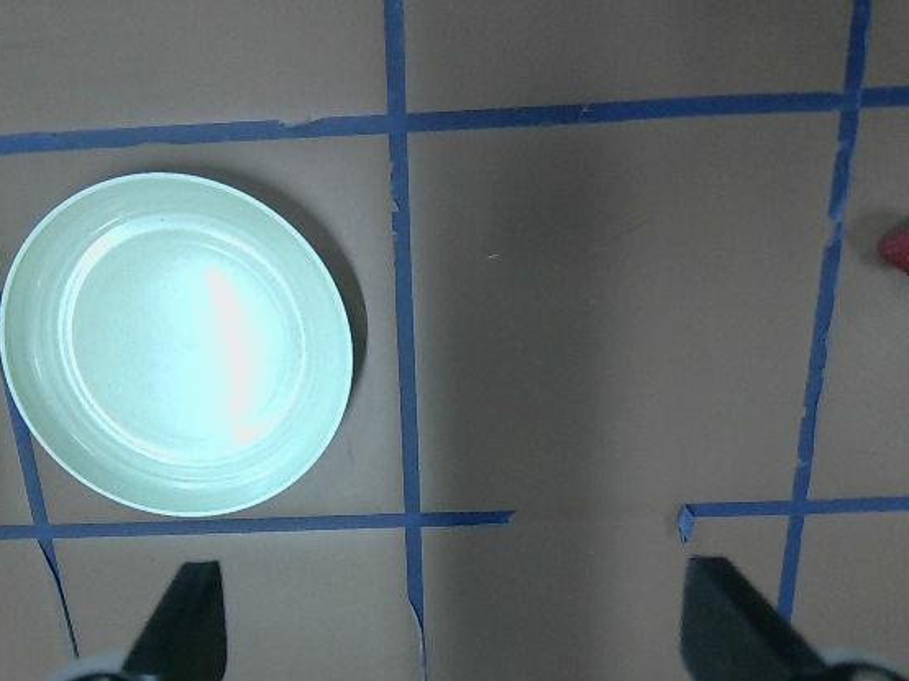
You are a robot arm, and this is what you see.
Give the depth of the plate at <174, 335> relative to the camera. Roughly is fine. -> 18 inches, roughly.
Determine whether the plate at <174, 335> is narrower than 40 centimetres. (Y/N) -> Y.
